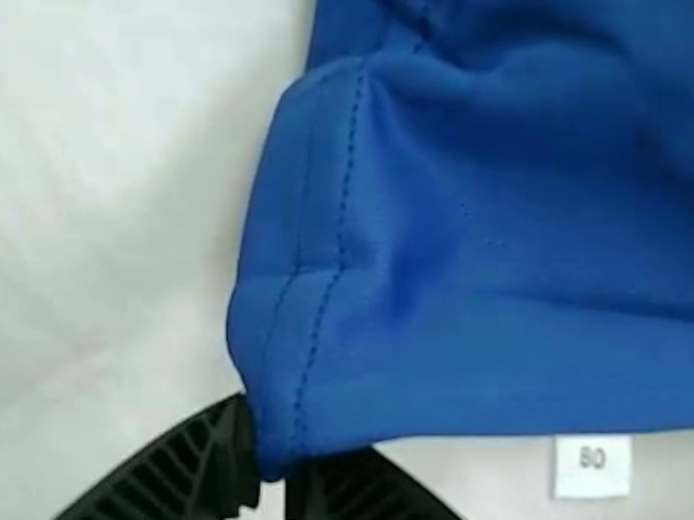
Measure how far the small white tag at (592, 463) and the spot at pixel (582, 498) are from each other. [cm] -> 1.0 centimetres.
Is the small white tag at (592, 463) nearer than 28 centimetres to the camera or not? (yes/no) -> Yes.
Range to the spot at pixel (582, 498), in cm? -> 17.8 centimetres.
